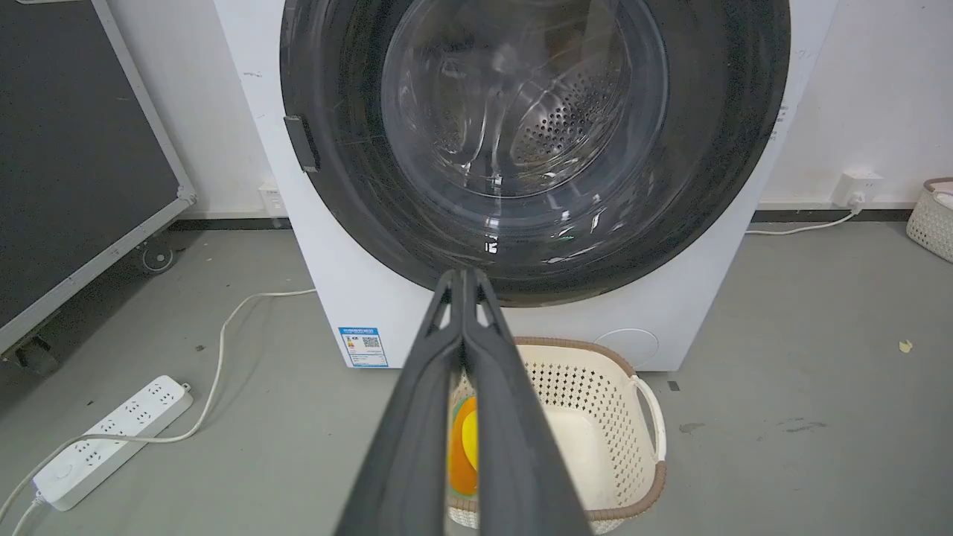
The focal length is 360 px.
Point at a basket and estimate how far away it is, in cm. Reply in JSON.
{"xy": [584, 378], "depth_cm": 57.4}
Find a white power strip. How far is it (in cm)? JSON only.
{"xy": [91, 460], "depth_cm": 57.3}
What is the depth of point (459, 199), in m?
0.492
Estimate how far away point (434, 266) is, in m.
0.471
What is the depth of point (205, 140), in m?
1.000
